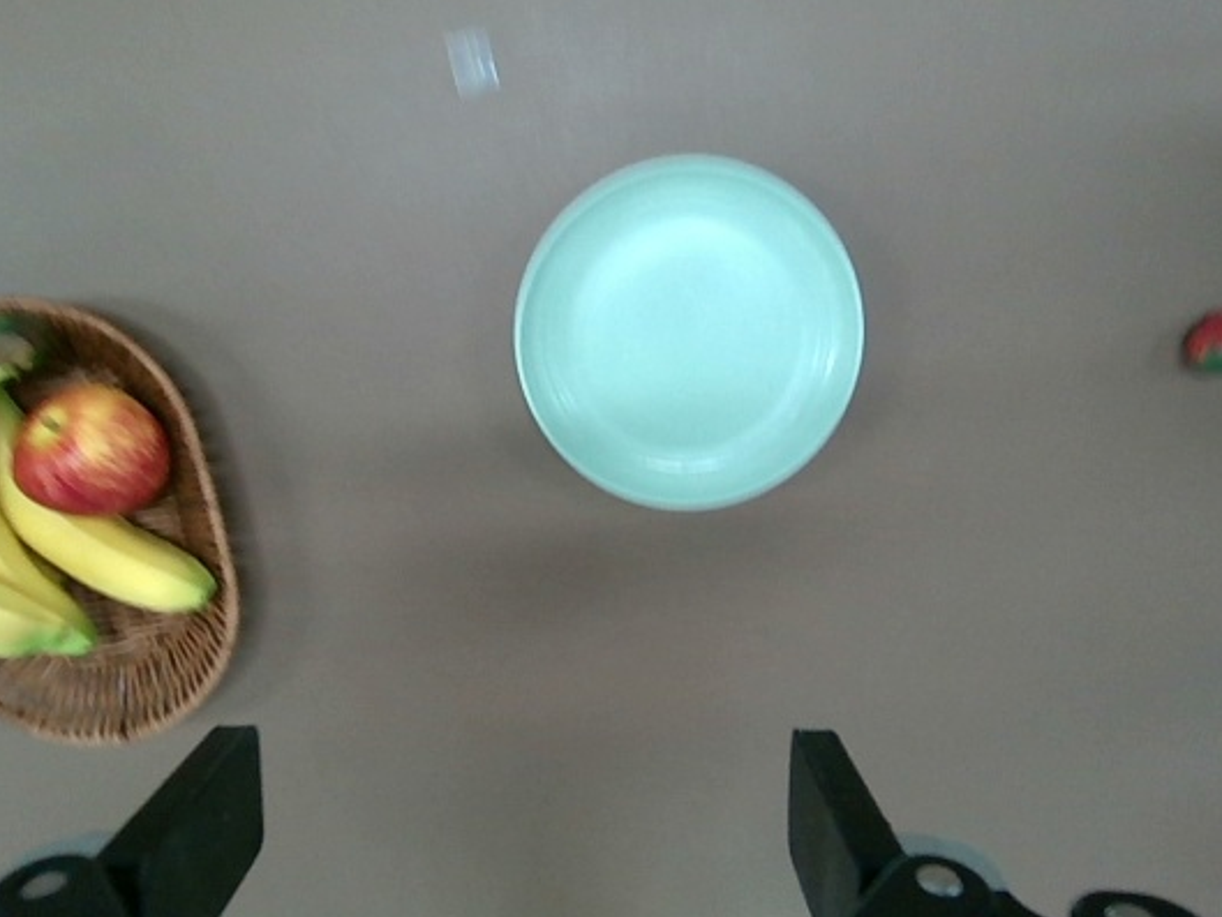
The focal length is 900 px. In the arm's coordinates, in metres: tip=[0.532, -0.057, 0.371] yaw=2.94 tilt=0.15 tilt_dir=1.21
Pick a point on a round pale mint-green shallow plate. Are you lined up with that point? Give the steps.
Round pale mint-green shallow plate: at (687, 306)
Going straight down, the gripper lands at: (582, 363)
Error right in the picture ≈ 0.063 m
Error up in the picture ≈ 0.032 m
Picture right, in the arm's axes = (cos(yaw), sin(yaw)) = (cos(2.94), sin(2.94)) = (-0.980, 0.200)
Picture up, in the arm's axes = (-sin(yaw), cos(yaw)) = (-0.200, -0.980)
Move = error right × picture right + error up × picture up = 0.063 × (-0.980, 0.200) + 0.032 × (-0.200, -0.980) = (-0.068, -0.019) m
Goal = tip + move = (0.532, -0.057) + (-0.068, -0.019) = (0.464, -0.076) m
Distance to move = √((-0.068)² + (-0.019)²) = 0.071 m
Lined up (within 0.02 m)? 0.071 ≥ 0.02, so no
